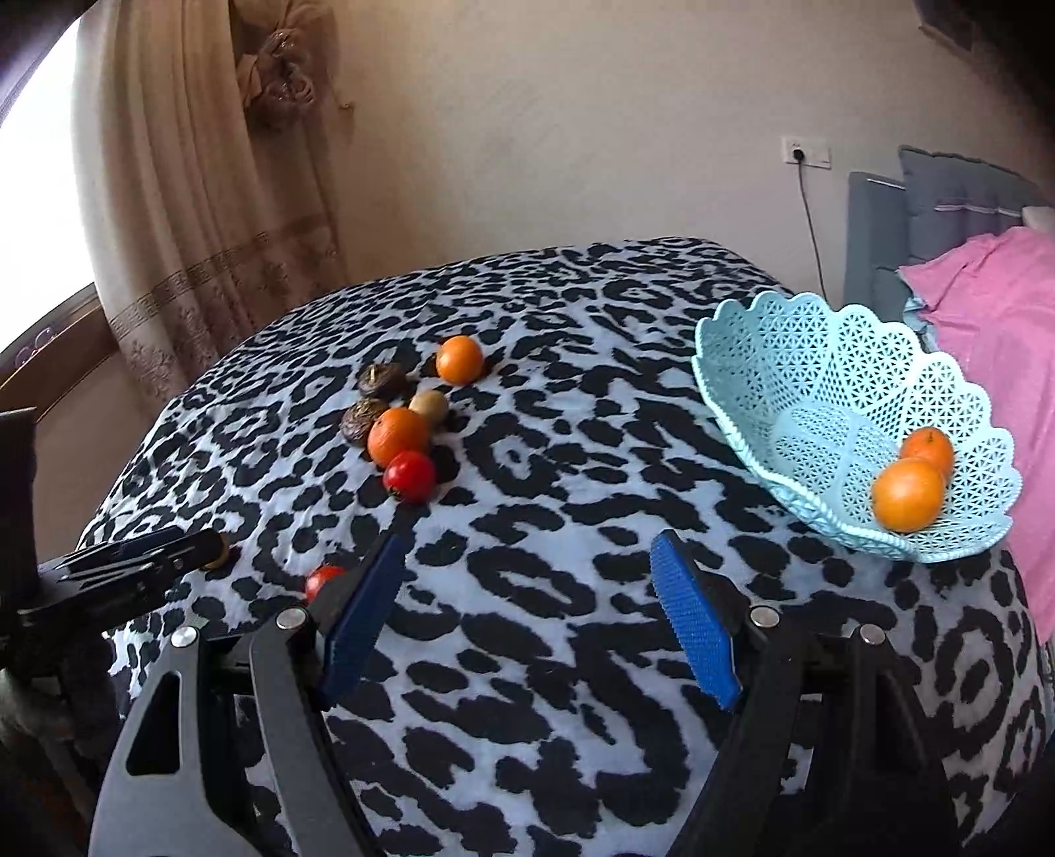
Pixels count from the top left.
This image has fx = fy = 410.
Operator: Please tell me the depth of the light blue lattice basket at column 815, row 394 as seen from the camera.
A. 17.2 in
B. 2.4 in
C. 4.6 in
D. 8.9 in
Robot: D.
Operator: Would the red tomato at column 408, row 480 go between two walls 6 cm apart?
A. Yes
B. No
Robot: A.
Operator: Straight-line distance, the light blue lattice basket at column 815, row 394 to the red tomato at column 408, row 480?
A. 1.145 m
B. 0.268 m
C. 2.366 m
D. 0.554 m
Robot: B.
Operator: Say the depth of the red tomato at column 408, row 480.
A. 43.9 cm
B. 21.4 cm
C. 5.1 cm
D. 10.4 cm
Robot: B.
